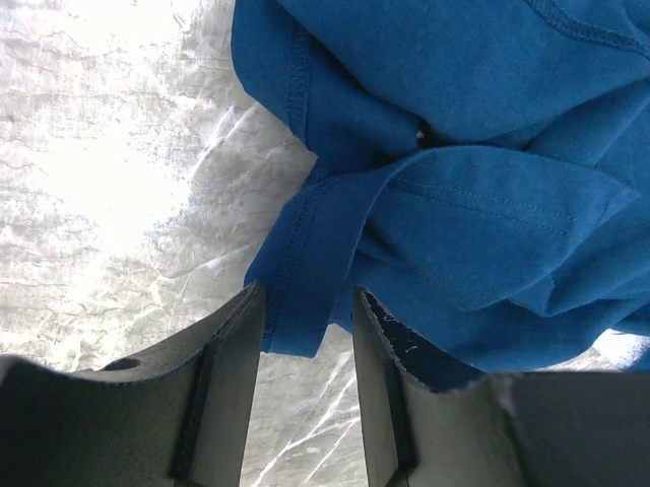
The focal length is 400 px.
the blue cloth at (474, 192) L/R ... right
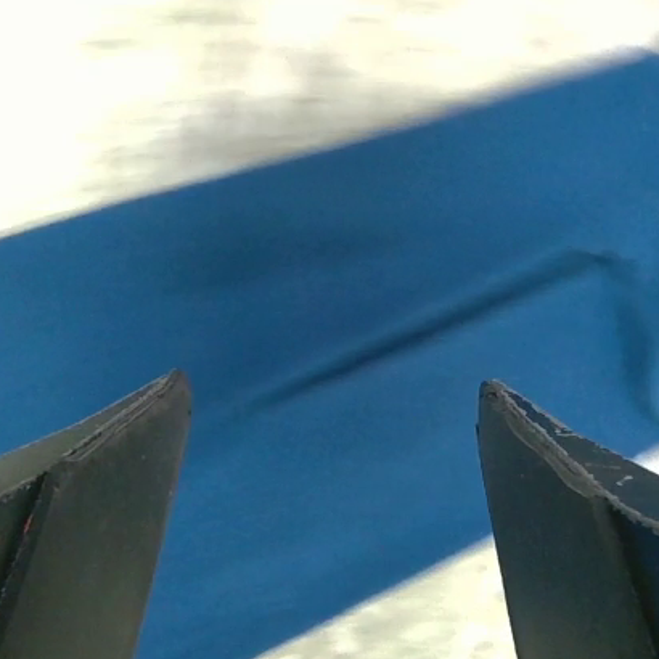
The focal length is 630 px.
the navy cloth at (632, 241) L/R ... right
